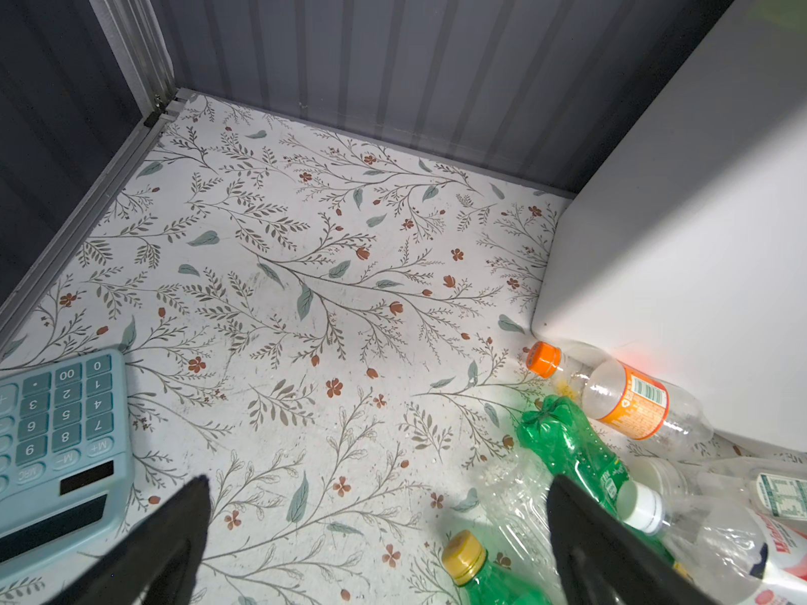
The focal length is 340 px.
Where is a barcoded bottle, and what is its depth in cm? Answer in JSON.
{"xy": [644, 406], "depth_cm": 29.8}
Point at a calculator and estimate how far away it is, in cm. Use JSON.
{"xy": [29, 488], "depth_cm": 23.6}
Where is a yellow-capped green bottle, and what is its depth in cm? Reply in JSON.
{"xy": [472, 563], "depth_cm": 24.2}
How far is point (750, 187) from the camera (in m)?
0.183
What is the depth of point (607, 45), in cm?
37.1
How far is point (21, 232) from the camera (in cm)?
36.2
